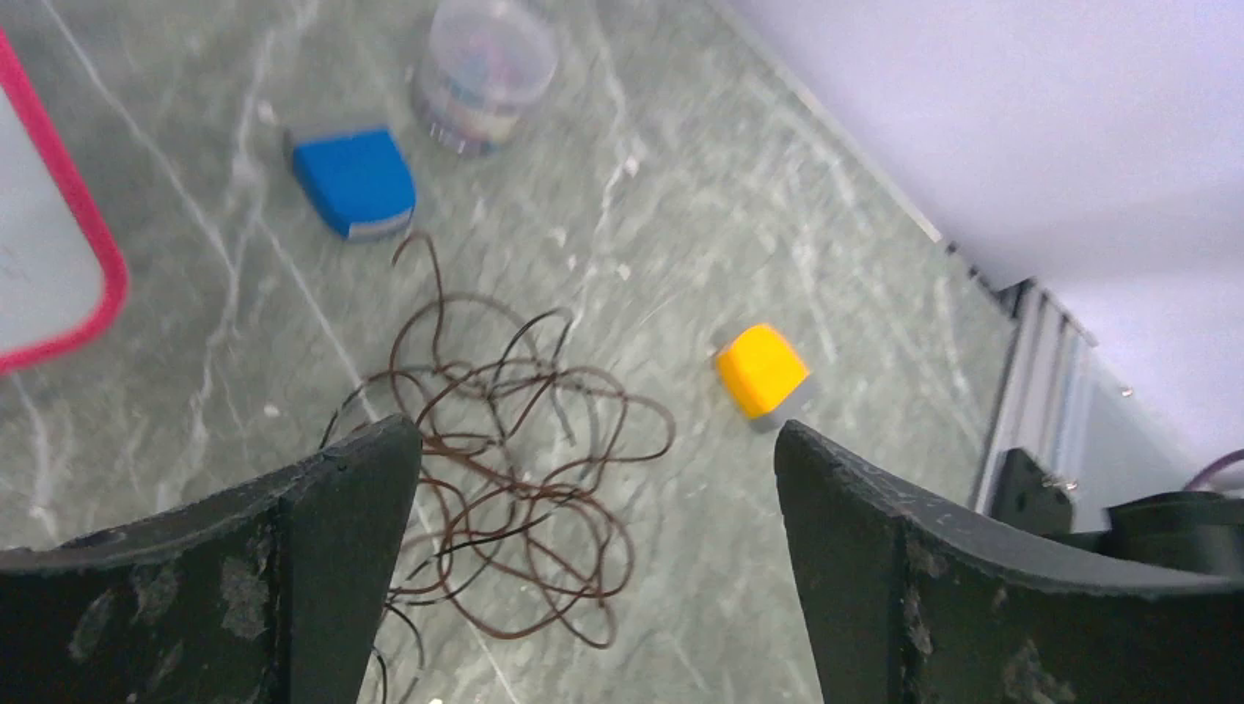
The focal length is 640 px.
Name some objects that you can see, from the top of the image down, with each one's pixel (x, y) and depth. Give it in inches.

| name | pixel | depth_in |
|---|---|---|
| clear plastic cup | [486, 65] | 11.6 |
| blue block | [358, 179] | 10.8 |
| white tray with red rim | [63, 279] | 7.3 |
| yellow block | [759, 368] | 13.7 |
| brown tangled string | [486, 528] | 10.7 |

